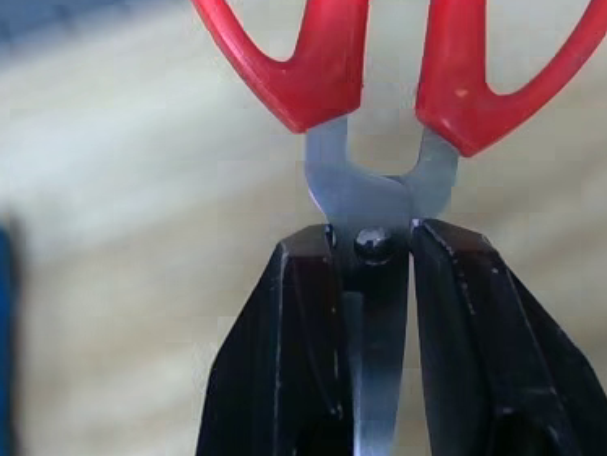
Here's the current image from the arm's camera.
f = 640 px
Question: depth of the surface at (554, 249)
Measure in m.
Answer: approx. 0.205 m

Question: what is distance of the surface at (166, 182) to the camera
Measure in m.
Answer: approx. 0.237 m

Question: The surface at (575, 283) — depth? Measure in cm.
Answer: approx. 19.9 cm

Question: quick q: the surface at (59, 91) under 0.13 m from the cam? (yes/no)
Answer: no

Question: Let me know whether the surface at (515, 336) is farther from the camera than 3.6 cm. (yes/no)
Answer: yes

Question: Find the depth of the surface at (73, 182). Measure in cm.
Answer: approx. 24.3 cm

